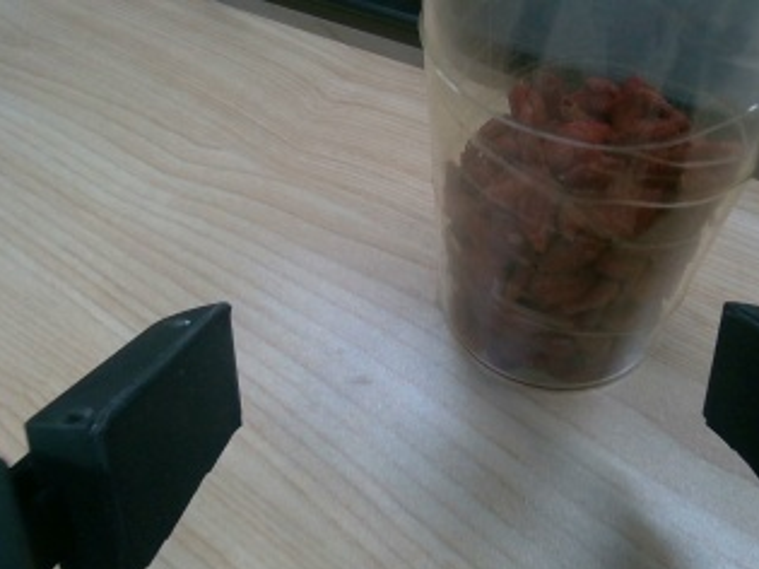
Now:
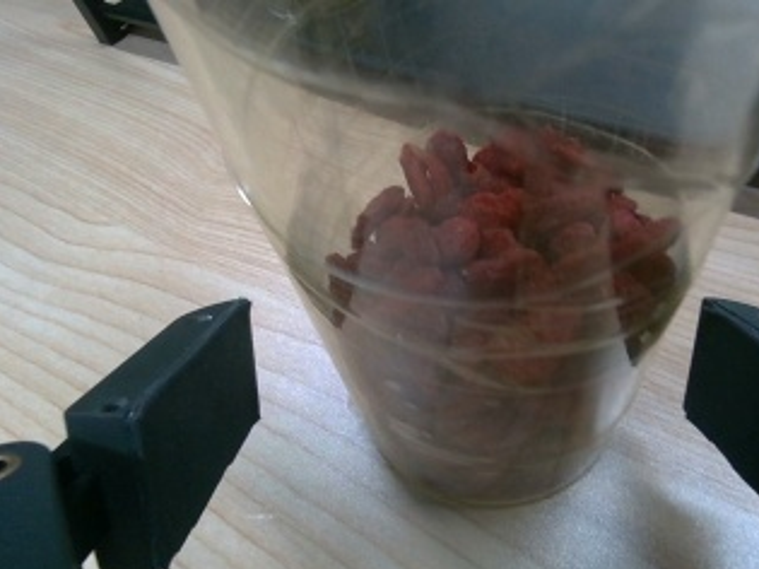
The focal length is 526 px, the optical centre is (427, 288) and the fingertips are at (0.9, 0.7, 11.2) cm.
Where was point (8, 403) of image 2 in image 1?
[140, 281]
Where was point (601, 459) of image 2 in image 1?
[643, 365]
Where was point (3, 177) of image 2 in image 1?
[124, 103]
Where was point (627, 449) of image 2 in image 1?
[668, 358]
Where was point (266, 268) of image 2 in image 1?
[358, 194]
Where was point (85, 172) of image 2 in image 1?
[196, 104]
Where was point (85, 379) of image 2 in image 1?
[206, 268]
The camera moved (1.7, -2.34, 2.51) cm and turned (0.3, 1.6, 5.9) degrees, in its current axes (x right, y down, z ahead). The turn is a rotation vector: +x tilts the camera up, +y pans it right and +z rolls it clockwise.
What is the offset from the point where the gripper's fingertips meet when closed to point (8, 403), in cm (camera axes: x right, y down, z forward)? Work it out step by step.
Match in image 1: (140, 281)
Lens distortion: small
Without the rotation = (140, 281) rotated by (-0.3, -1.6, -5.9) degrees = (122, 314)
Disparity in x = 122 − 8 = 114 px
Pixels from centre = 122 − 427 = -305 px
Depth = (focal length × move right − pixels from centre × move ahead) ÷ disparity = (526 × 1.7 − (-305) × 2.51) ÷ 114 = (894.2 − (-765.55)) ÷ 114 = 1659.75 ÷ 114 = 14.6 cm
Right of the camera ≈ -11.8 cm
Down from the camera ≈ 3.2 cm
From the fingertips = (right, down, depth) − fingertips = (-11.8, 3.2, 14.6) − (0.9, 0.7, 11.2) = (-12.7, 2.5, 3.4) cm
Between the fingers? no
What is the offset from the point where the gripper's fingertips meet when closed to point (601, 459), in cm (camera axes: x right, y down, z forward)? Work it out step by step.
Match in image 1: (643, 365)
Lens distortion: small
Without the rotation = (643, 365) rotated by (-0.3, -1.6, -5.9) degrees = (633, 345)
Disparity in y = 345 − 459 = -114 px
Pixels from centre = 345 − 288 = 57 px
Depth = (focal length × move down − pixels from centre × move ahead) ÷ disparity = (526 × (-2.34) − 57 × 2.51) ÷ (-114) = (-1230.84 − 143.07) ÷ (-114) = -1373.91 ÷ (-114) = 12.1 cm
Right of the camera = (x − centre x) × depth ÷ focal length = (601 − 427) × 12.1 ÷ 526 = 4.0 cm
Down from the camera = (y − centre y) × depth ÷ focal length = (459 − 288) × 12.1 ÷ 526 = 3.9 cm
From the fingertips = (right, down, depth) − fingertips = (4.0, 3.9, 12.1) − (0.9, 0.7, 11.2) = (3.1, 3.2, 0.9) cm
Between the fingers? no
